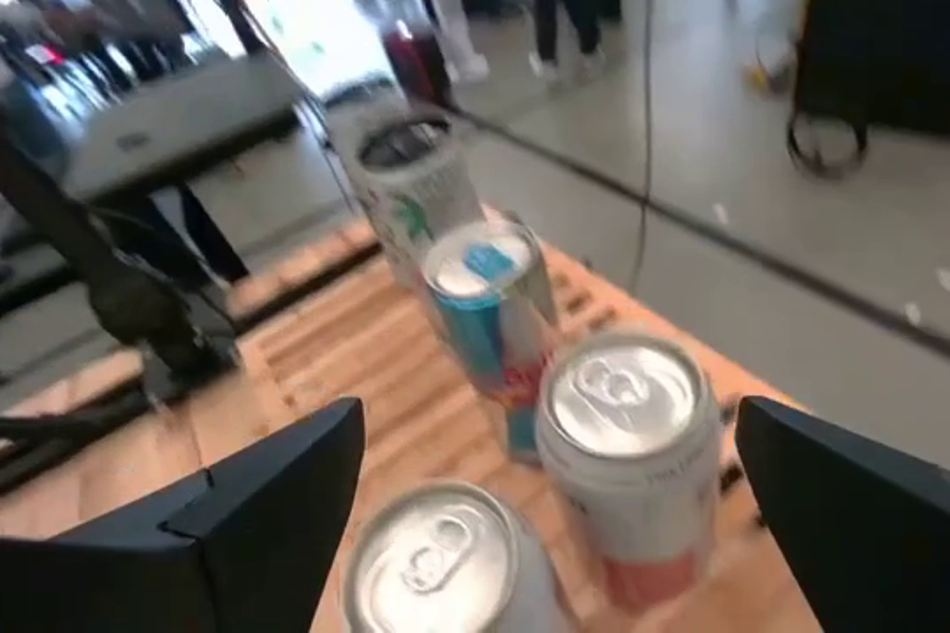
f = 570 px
one of the cans, width
[cm]
5.7

